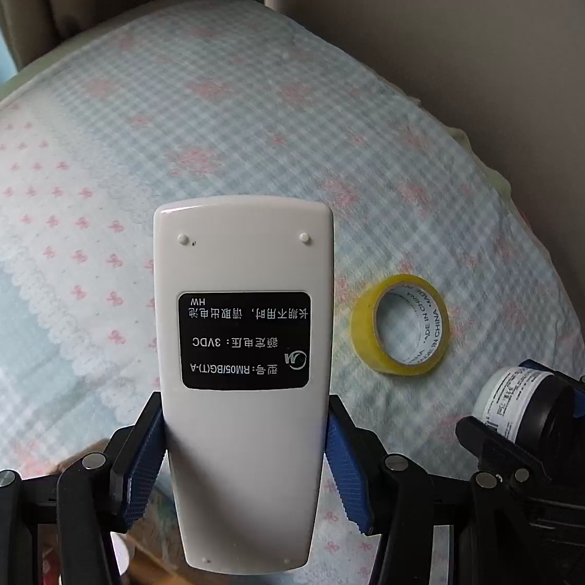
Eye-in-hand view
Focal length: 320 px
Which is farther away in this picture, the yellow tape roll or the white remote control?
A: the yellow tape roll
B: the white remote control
A

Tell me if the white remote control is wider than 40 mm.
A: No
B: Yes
B

